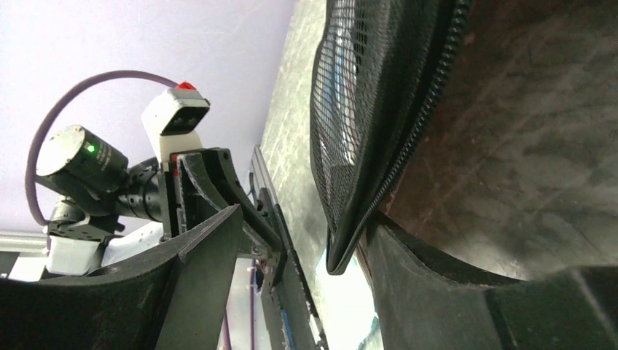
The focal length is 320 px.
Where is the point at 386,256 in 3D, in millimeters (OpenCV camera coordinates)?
(23, 27, 103)

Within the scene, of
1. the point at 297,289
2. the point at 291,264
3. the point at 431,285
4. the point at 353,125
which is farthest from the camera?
the point at 291,264

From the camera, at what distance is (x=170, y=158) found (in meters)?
0.30

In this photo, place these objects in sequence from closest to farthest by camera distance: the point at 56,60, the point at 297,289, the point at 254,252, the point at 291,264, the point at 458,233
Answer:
the point at 458,233
the point at 254,252
the point at 297,289
the point at 291,264
the point at 56,60

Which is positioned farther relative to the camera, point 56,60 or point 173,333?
point 56,60

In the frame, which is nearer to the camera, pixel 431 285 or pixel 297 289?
pixel 431 285

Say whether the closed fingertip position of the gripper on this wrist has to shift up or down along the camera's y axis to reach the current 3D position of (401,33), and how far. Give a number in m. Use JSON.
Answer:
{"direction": "up", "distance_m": 0.059}

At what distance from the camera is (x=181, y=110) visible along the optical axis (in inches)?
11.27

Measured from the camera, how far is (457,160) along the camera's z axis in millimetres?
172

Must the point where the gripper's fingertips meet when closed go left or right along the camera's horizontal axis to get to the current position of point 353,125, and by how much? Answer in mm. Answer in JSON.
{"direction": "right", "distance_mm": 20}

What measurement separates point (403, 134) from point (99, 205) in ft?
1.11

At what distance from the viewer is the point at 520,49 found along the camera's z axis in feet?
0.48

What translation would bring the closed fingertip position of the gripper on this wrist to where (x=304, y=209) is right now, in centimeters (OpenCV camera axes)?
(-0.7, 2.5, 23.4)

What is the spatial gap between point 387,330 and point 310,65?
399 mm

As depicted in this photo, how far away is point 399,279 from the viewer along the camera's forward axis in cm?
8.8

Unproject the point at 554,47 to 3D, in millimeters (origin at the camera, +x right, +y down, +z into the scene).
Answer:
(101, -53, 131)

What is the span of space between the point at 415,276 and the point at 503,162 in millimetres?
100

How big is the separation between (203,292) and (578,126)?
0.15 meters

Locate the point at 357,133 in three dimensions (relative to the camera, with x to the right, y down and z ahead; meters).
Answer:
(0.015, -0.014, 0.112)

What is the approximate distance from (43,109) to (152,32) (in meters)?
0.26

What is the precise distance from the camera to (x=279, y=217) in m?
0.47

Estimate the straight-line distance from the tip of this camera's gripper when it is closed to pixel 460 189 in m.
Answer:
0.09

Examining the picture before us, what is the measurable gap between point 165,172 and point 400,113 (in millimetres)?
256

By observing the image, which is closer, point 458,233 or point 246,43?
point 458,233

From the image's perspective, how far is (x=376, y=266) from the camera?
11.9cm

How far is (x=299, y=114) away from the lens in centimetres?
46.2

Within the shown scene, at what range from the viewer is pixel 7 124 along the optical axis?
0.60 metres
